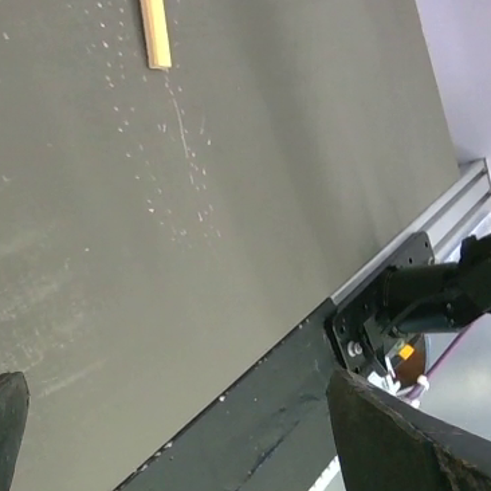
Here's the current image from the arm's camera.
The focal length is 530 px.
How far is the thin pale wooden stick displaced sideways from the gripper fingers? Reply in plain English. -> Seen from the wrist camera, the thin pale wooden stick is offset from the fingertips by 0.014 metres to the left.
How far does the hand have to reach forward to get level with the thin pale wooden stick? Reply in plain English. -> Moving straight along its axis, the tool tip reaches the level of the thin pale wooden stick after 0.256 metres.
